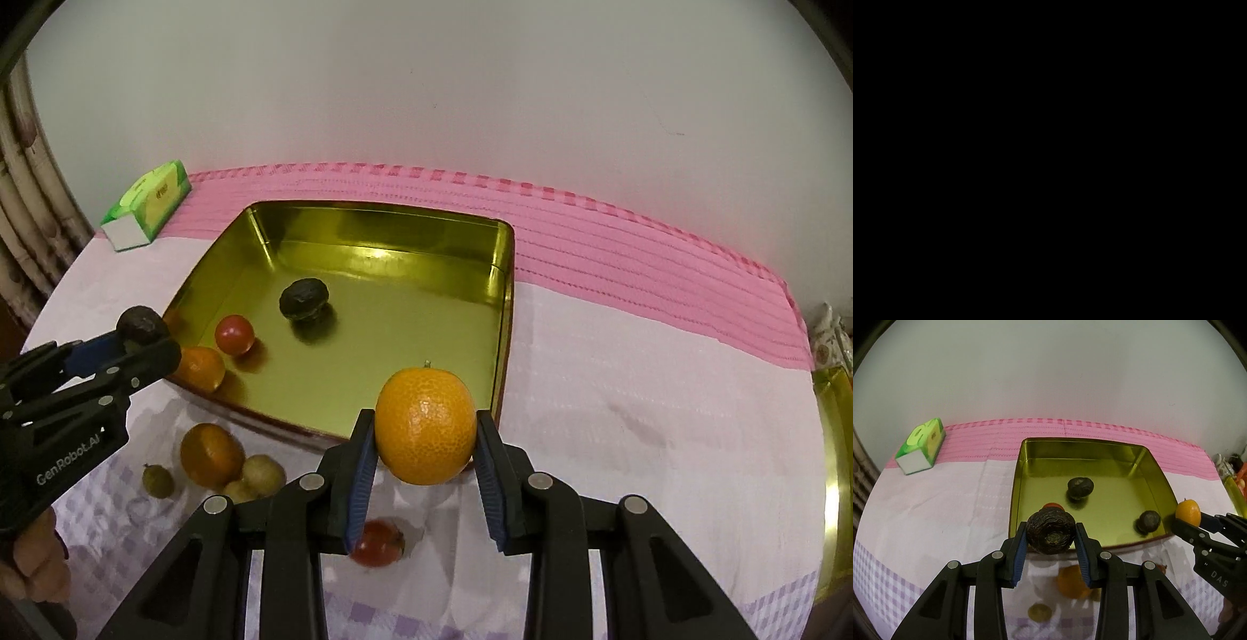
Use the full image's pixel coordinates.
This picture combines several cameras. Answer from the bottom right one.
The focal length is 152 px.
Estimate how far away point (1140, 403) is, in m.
0.313
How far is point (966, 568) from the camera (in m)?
0.068
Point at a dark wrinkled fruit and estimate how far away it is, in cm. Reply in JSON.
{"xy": [1050, 533], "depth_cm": 10.4}
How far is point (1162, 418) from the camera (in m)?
0.332
